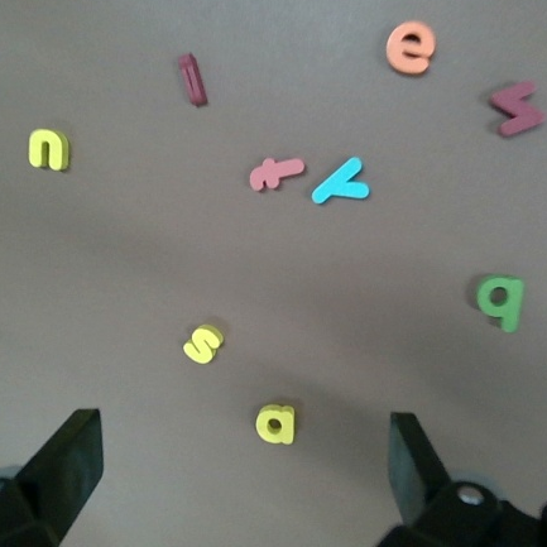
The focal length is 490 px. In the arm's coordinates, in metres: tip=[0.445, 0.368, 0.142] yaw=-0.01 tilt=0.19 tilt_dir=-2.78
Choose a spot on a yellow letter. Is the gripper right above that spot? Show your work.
Yellow letter: at (274, 420)
Spot straight below the gripper: (304, 296)
Gap right in the picture ≈ -0.020 m
Gap up in the picture ≈ -0.089 m
Picture right, in the arm's axes = (cos(yaw), sin(yaw)) = (cos(-0.01), sin(-0.01)) = (1.000, -0.010)
Picture up, in the arm's axes = (-sin(yaw), cos(yaw)) = (0.010, 1.000)
Move = gap right × picture right + gap up × picture up = -0.020 × (1.000, -0.010) + (-0.089) × (0.010, 1.000) = (-0.021, -0.089) m
Target = tip + move = (0.445, 0.368) + (-0.021, -0.089) = (0.424, 0.279) m
Length of the move = √((-0.021)² + (-0.089)²) = 0.091 m
Lined up (within 0.02 m)? 0.091 ≥ 0.02, so no
